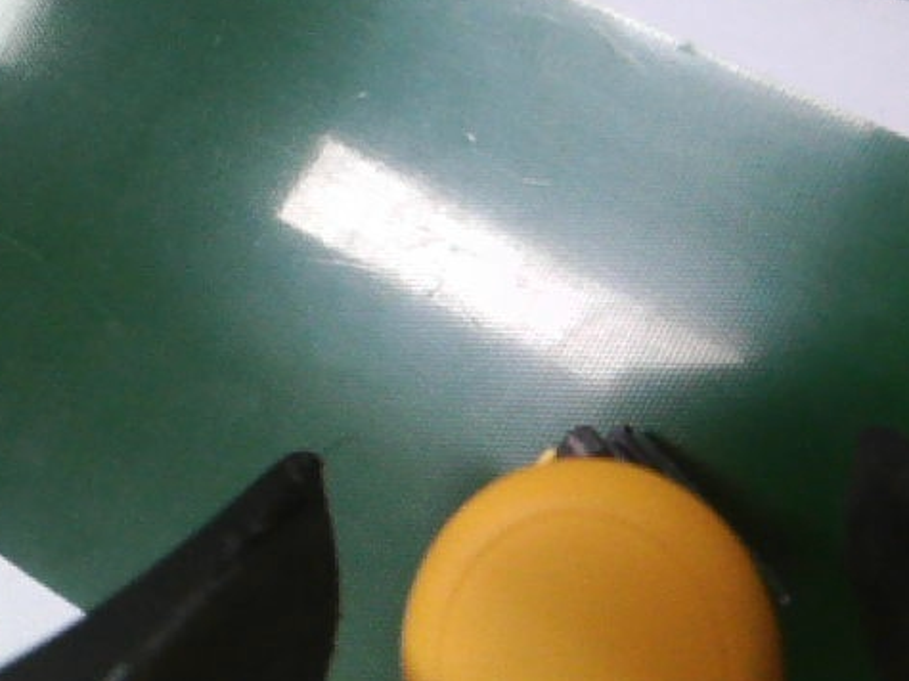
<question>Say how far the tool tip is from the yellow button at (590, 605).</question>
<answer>~0.6 in.</answer>
